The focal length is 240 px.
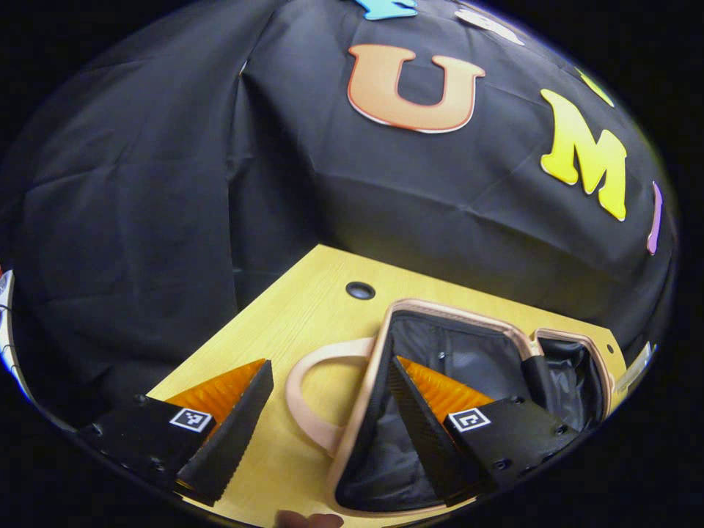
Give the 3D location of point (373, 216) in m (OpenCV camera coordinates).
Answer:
(0.046, -0.113, 0.485)

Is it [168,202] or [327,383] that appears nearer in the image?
[327,383]

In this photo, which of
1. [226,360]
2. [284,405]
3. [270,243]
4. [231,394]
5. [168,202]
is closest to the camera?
[231,394]

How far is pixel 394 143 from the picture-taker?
40.9 centimetres

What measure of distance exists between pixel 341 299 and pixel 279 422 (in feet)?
0.737

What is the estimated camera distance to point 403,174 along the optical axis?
432mm

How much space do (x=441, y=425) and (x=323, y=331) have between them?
224 mm

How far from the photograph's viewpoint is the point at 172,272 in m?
0.425

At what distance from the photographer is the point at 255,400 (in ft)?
0.313

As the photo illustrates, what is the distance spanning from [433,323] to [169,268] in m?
0.538

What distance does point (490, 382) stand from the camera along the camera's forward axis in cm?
19.6

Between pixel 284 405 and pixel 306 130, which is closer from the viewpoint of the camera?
pixel 284 405

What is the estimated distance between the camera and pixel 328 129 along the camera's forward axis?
419mm

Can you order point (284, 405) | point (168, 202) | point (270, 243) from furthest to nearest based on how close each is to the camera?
point (270, 243), point (168, 202), point (284, 405)

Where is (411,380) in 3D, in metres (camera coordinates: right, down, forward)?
(0.033, 0.071, 0.109)

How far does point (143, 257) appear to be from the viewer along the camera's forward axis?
0.359 metres

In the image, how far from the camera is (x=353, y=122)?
406mm

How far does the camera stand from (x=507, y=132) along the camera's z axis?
33.2 centimetres

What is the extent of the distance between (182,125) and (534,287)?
90.0cm

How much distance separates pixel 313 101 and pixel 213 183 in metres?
0.306

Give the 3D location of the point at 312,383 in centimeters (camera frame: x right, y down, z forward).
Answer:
(-3.7, 13.3, 20.1)

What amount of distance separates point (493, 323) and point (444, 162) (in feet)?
1.130
